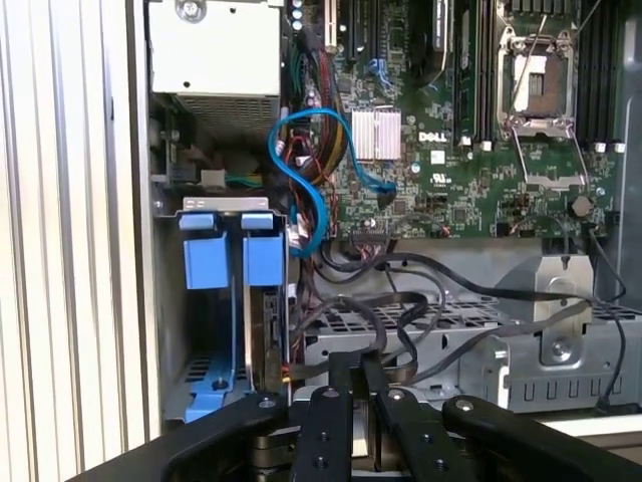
ok so the point at (258, 459) and the point at (56, 197), which one is further away from the camera in this shot
point at (56, 197)

Estimate how far from the lens the point at (439, 251) is. Use inches. Digits only.
15.1

Work out how far the point at (323, 136) is from the camera's viewpoint. Use inches. Digits only.
11.4

